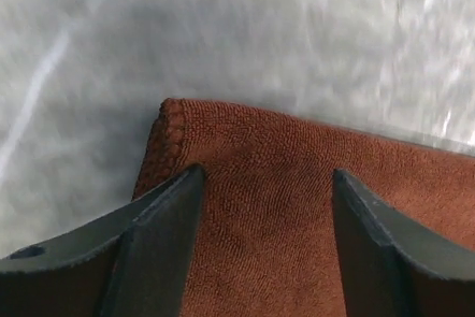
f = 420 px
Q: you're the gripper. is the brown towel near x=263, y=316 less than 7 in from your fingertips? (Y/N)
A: Y
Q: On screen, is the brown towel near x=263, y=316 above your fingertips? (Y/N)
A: N
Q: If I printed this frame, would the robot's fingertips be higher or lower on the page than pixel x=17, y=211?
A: higher
